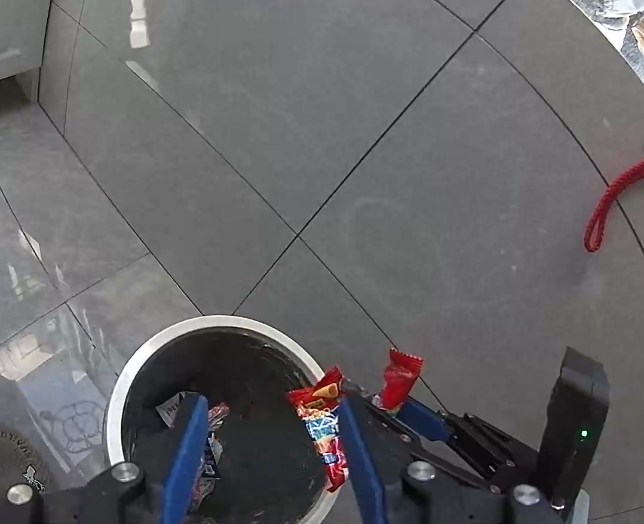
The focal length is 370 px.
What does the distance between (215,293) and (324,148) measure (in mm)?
335

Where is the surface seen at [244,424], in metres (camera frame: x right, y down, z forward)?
(-0.104, 0.225, 0.466)

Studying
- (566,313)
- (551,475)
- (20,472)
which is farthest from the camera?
(20,472)

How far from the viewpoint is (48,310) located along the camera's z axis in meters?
0.487

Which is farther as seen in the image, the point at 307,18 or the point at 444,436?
the point at 307,18

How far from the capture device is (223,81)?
391 millimetres

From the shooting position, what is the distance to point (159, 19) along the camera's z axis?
0.388 metres

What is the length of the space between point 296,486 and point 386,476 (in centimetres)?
36.9

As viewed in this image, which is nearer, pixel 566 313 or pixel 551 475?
pixel 551 475

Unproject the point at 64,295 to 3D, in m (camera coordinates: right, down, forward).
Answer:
(-0.439, 0.046, 0.517)

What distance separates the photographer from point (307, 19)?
11.96 inches

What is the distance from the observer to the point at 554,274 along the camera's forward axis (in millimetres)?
288

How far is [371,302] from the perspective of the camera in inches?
16.74

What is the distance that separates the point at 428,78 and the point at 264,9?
18.5cm

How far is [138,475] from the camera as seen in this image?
65 millimetres

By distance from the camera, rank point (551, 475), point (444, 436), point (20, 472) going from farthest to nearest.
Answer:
point (20, 472)
point (444, 436)
point (551, 475)

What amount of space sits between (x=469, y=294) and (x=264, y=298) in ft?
0.968

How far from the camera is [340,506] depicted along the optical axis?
1.863 feet

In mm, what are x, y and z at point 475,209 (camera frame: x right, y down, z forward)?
(140, -50, 310)

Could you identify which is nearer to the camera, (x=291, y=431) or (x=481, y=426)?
(x=481, y=426)

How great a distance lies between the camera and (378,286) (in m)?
0.409

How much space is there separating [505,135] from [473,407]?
312 millimetres

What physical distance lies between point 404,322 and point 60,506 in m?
0.388
